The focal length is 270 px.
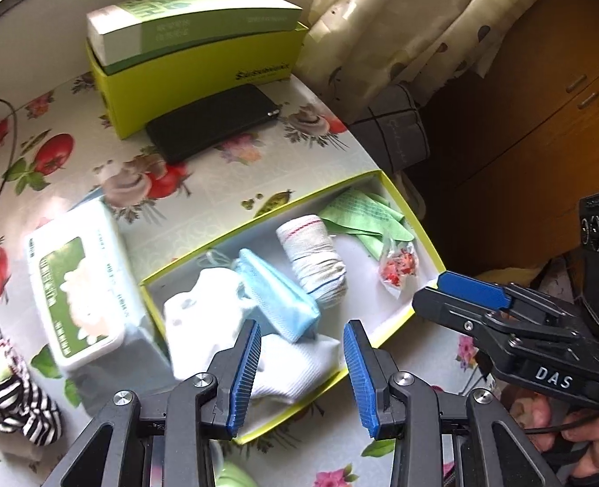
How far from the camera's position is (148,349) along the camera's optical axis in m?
0.16

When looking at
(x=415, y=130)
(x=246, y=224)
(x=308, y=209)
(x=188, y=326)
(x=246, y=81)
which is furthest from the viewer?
(x=415, y=130)

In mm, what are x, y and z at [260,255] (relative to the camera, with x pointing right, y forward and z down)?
(-37, 253, 11)

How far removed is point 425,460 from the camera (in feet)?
0.14

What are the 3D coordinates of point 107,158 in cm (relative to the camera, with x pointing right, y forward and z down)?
(-22.0, 24.5, -10.2)

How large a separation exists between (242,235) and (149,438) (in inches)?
7.39

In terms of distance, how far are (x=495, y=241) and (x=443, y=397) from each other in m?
1.01

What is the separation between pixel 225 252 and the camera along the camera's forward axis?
0.752 feet

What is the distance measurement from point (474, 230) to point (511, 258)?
0.18 metres

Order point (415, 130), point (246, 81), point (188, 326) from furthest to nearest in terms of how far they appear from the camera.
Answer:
point (415, 130)
point (246, 81)
point (188, 326)

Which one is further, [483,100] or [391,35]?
[483,100]

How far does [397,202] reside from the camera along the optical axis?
1.010ft

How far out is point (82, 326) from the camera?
13.3 cm

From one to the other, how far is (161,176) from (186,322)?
0.549ft

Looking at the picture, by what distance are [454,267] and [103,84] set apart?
3.978 ft

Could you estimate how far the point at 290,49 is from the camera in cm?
31.6

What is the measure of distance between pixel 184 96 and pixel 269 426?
0.36 m

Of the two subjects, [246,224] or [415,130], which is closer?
[246,224]

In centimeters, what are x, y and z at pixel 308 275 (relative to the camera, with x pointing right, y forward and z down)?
(0.7, 22.5, 2.6)

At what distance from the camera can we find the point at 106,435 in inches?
1.87

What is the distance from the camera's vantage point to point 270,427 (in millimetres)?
176

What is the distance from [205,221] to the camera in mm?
256
